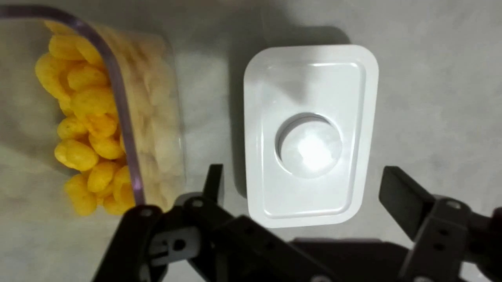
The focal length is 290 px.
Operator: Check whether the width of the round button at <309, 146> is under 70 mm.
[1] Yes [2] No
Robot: 1
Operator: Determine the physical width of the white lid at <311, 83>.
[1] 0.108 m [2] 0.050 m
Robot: 1
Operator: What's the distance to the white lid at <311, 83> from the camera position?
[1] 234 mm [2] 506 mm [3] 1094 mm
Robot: 1
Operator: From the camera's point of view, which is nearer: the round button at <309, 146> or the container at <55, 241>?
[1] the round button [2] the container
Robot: 1
